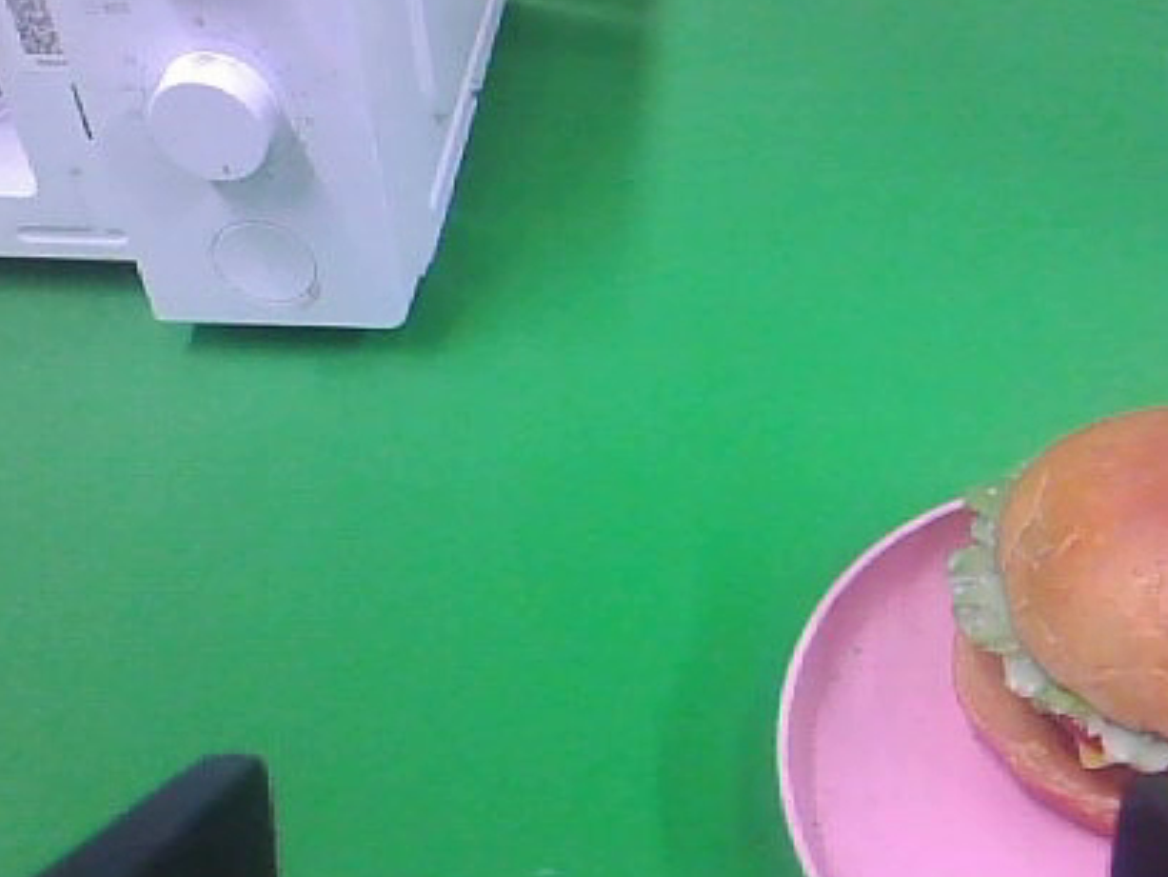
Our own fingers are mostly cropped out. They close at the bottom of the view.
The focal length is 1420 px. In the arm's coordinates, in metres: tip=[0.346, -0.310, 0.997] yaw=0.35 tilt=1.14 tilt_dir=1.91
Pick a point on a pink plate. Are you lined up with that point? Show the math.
Pink plate: at (932, 852)
Going straight down, the gripper lands: below the picture
Error right in the picture: about 0.073 m
Error up in the picture: about 0.135 m
Picture right, in the arm's axes = (cos(yaw), sin(yaw)) = (cos(0.35), sin(0.35)) = (0.939, 0.343)
Picture up, in the arm's axes = (-sin(yaw), cos(yaw)) = (-0.343, 0.939)
Move = error right * picture right + error up * picture up = 0.073 * (0.939, 0.343) + 0.135 * (-0.343, 0.939) = (0.022, 0.152) m
Target = tip + move = (0.346, -0.310) + (0.022, 0.152) = (0.368, -0.158) m
Distance to move = sqrt(0.022^2 + 0.152^2) = 0.154 m
Lined up (within 0.02 m)? 0.154 >= 0.02, so no
